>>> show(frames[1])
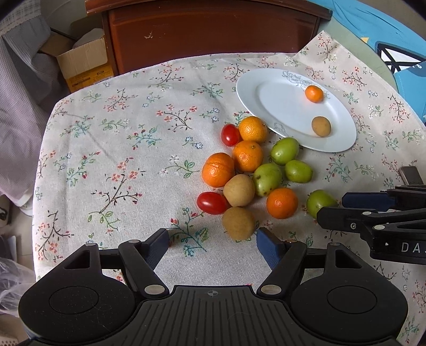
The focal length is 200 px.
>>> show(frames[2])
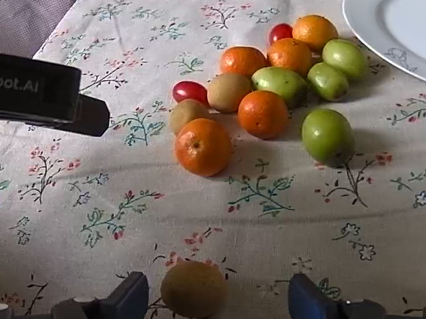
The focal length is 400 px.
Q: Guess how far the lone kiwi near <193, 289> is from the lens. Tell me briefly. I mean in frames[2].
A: About 14.6cm from the camera.
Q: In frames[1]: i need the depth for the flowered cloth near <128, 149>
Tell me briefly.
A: It's roughly 21.1cm from the lens.
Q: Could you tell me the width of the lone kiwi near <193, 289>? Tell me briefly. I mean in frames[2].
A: About 2.7cm.
